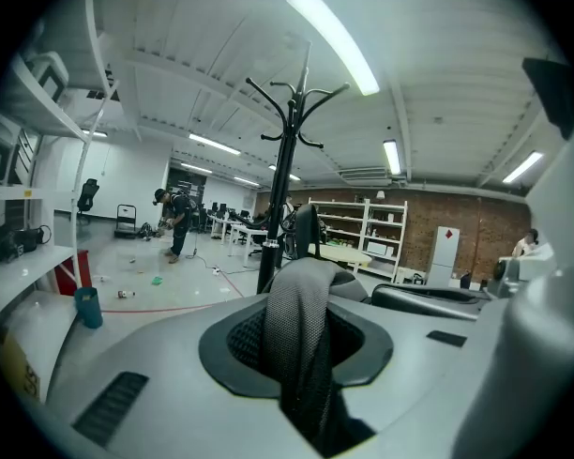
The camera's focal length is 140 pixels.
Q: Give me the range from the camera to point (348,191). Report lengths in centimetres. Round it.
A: 413 cm
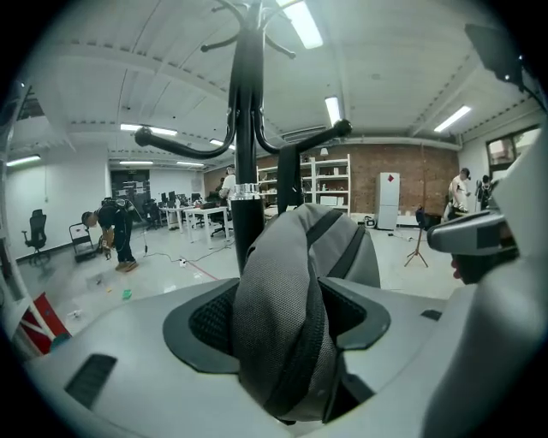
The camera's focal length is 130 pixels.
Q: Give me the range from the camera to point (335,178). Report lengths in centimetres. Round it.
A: 338 cm
